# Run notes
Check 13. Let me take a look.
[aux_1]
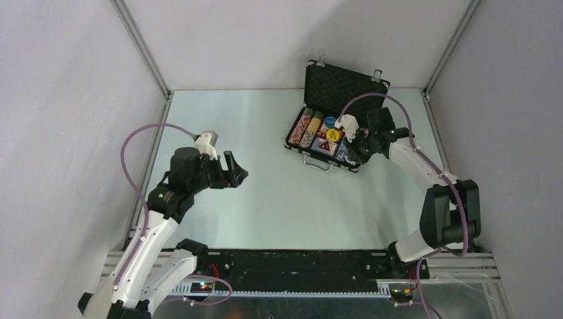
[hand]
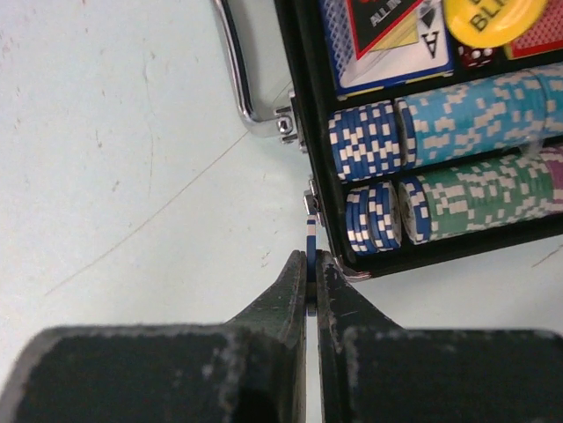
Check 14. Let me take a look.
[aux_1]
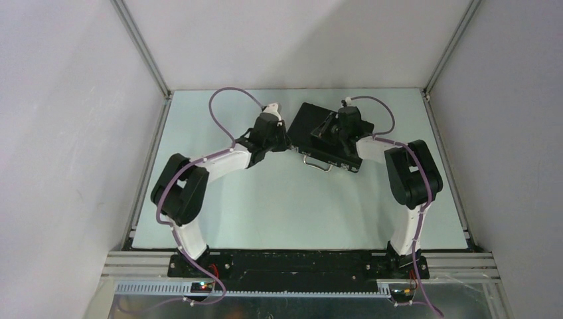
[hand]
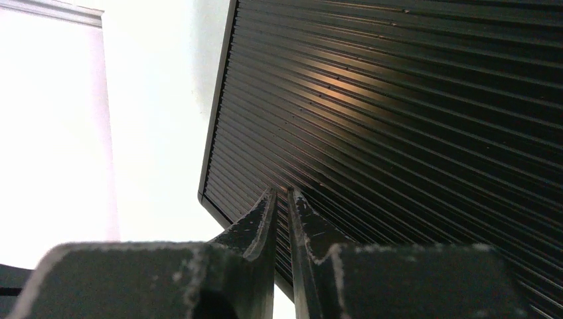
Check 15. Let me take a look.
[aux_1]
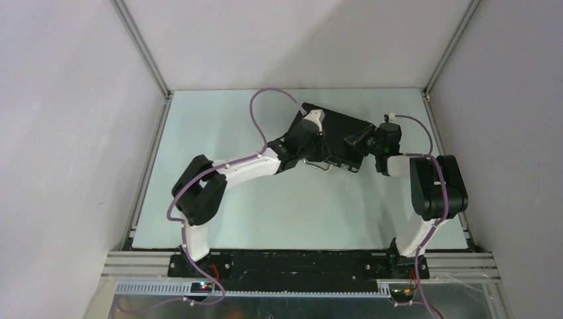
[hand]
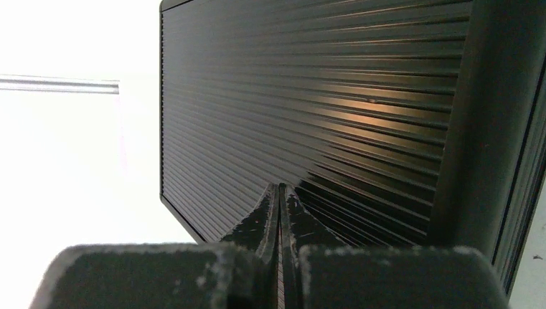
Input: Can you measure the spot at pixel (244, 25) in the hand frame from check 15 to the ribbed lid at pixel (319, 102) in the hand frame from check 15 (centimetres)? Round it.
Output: 8 cm.
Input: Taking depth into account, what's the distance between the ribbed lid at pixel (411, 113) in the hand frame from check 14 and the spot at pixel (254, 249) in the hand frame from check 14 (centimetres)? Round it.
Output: 8 cm.
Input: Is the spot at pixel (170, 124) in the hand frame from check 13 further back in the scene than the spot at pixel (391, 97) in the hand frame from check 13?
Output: Yep.
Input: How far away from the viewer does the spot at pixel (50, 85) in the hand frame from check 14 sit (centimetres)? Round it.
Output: 60 cm.
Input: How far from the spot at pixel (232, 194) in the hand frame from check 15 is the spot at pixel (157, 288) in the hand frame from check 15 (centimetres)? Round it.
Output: 17 cm.
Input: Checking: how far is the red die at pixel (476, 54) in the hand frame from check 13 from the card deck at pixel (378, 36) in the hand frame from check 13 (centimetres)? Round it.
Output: 6 cm.
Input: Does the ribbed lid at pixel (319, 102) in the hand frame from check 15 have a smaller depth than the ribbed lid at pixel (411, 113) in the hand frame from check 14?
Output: Nope.
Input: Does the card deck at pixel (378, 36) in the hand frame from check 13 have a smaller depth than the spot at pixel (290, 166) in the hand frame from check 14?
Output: Nope.
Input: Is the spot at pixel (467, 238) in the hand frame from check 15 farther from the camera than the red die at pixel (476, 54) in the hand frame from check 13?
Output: Nope.
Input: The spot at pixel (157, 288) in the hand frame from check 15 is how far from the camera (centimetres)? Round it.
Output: 3 cm.
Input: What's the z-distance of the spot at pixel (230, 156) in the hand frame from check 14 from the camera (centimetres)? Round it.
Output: 20 cm.
